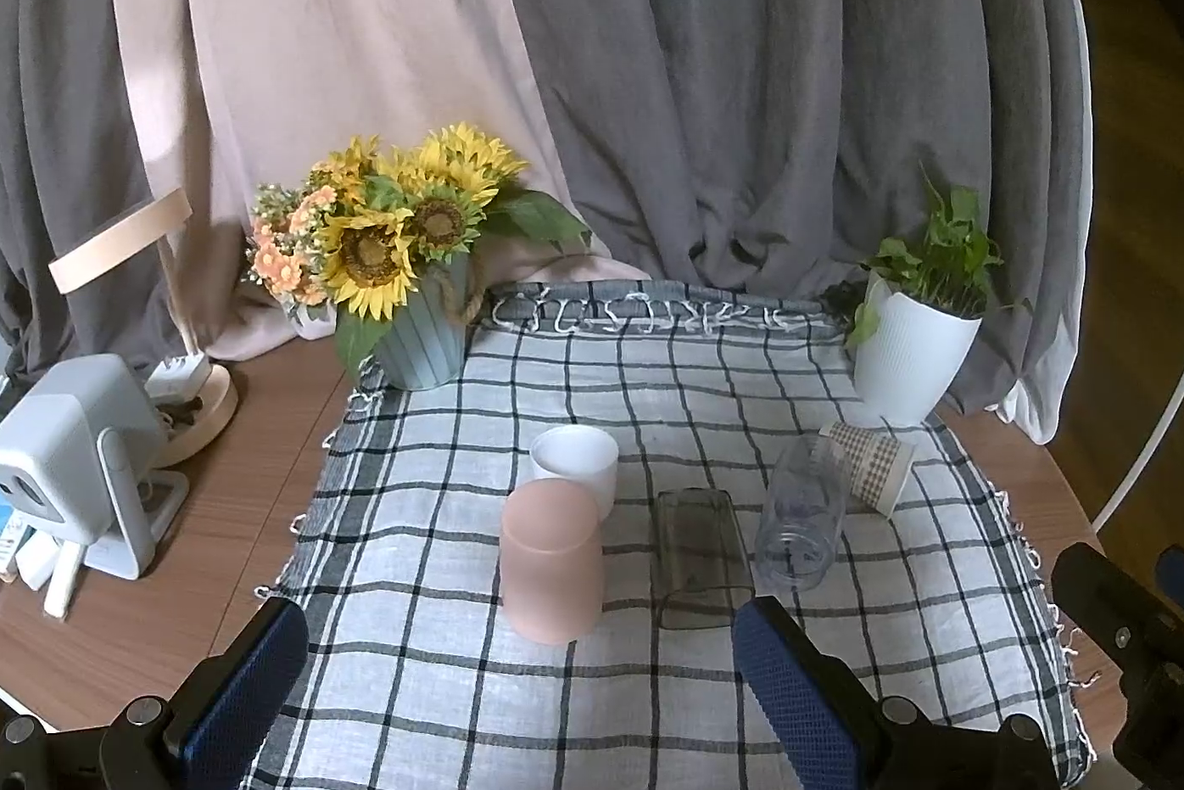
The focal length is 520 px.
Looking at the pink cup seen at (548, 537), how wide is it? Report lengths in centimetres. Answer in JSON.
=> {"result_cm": 6}
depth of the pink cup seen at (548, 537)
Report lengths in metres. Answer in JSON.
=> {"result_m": 0.29}
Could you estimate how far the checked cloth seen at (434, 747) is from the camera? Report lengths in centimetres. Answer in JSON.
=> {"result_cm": 30}
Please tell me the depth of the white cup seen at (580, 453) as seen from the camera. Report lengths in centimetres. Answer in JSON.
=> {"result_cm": 40}
